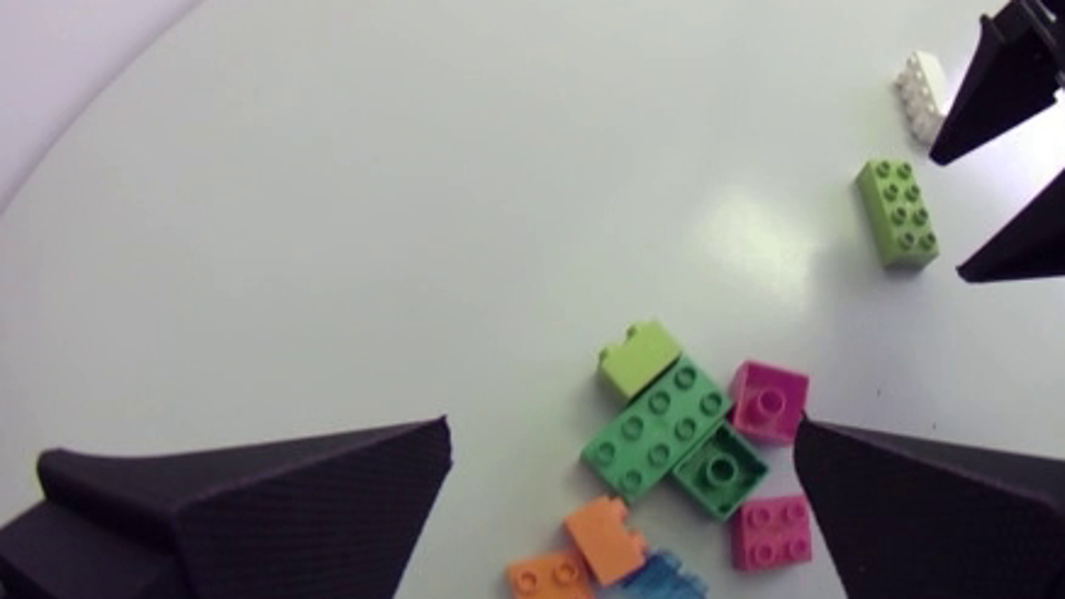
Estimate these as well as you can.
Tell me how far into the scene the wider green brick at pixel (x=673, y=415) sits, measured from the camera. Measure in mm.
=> 232 millimeters
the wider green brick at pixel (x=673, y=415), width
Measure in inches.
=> 1.2 inches
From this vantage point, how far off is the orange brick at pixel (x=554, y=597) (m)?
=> 0.198 meters
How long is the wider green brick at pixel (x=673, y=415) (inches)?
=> 2.4 inches
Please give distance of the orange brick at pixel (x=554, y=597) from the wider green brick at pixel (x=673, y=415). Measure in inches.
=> 3.6 inches
